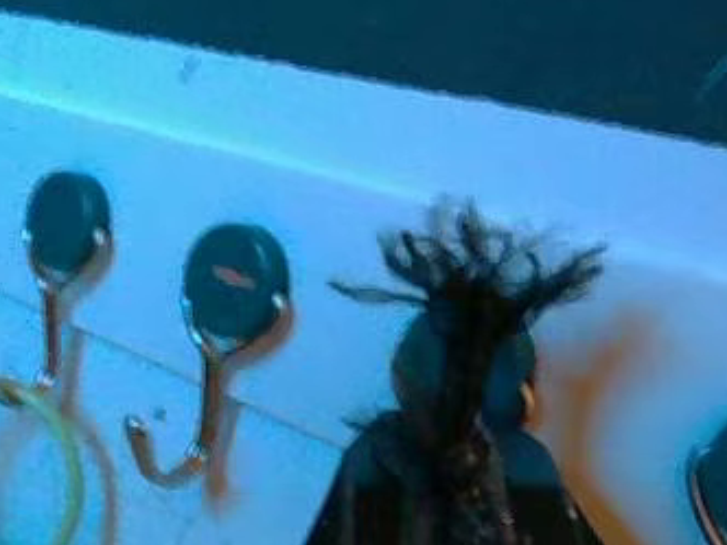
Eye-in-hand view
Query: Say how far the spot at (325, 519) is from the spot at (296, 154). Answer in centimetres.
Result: Around 6.1 centimetres.
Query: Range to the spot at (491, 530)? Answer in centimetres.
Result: Somewhere near 7.8 centimetres.
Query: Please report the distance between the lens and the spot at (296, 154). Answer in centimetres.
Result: Maybe 12.8 centimetres.
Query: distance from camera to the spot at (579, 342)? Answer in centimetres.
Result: Roughly 10.4 centimetres from the viewpoint.
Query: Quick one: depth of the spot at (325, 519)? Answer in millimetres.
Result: 83 millimetres.
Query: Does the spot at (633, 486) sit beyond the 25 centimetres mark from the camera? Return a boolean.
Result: false
